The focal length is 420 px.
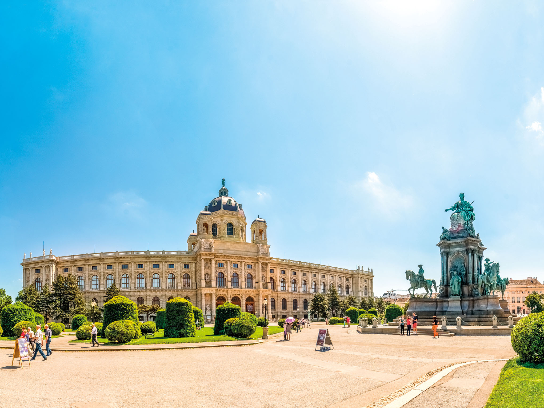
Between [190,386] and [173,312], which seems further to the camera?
[173,312]

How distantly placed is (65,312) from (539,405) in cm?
7353

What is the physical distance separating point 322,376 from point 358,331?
25857 mm

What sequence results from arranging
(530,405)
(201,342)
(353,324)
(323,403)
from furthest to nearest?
(353,324), (201,342), (323,403), (530,405)

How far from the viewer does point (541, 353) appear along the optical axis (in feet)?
40.8

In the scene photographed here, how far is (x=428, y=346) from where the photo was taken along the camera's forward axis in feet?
76.7

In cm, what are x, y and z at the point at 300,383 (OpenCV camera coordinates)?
(93, 579, 1370)

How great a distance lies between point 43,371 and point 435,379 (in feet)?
47.5

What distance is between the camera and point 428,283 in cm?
4209

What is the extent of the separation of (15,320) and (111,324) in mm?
9660

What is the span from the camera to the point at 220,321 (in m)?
35.6

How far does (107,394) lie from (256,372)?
5680mm

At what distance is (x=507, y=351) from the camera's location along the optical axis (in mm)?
19781

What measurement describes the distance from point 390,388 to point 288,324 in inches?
792

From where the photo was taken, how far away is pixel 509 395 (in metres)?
9.77

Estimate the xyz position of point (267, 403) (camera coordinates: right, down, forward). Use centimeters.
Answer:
(-13, 523, 1112)

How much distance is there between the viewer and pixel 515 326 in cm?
1369

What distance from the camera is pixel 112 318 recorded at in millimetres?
30656

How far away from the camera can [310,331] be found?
4469cm

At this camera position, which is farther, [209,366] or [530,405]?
[209,366]

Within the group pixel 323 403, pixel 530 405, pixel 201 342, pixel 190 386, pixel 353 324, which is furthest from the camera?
pixel 353 324

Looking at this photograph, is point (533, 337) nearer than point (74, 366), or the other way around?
point (533, 337)

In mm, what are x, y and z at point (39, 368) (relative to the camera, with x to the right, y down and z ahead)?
(-9617, 6796, 17547)
